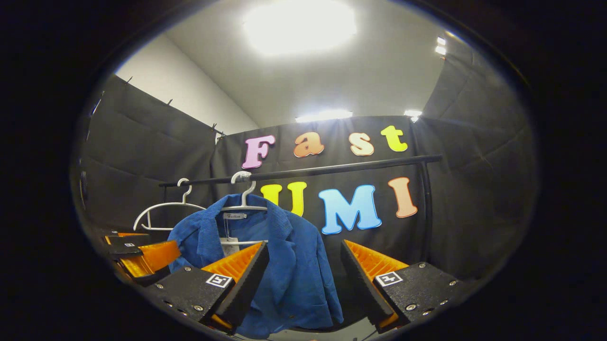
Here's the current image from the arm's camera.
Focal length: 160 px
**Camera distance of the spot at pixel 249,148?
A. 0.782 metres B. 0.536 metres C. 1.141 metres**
C

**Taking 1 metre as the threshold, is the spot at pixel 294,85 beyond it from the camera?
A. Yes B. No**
A

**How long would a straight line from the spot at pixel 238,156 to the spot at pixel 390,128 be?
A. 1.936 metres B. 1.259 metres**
B

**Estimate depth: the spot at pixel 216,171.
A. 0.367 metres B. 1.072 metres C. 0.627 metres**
B

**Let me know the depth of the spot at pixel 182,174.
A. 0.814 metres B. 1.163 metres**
A

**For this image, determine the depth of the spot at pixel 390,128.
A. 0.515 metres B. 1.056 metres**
B

